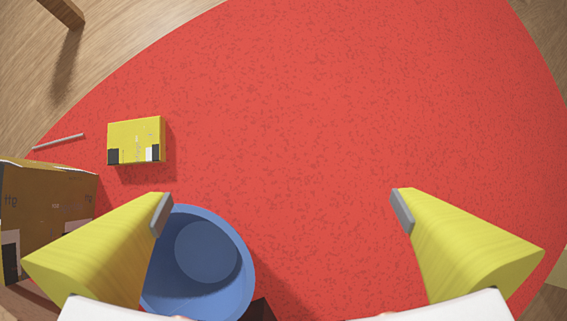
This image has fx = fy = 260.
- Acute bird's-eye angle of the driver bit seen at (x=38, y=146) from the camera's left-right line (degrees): 8 deg
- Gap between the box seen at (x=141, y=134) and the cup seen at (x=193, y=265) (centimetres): 4.5 cm
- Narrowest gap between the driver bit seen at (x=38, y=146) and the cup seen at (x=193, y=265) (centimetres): 12.4 cm
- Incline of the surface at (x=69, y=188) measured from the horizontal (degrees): 90 deg
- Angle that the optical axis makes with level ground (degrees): 84 deg
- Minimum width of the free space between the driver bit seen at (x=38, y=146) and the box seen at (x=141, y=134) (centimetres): 3.7 cm
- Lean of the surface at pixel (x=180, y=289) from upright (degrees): 14 deg
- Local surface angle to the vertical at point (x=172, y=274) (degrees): 14 deg
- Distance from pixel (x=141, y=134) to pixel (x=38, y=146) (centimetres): 14.3 cm
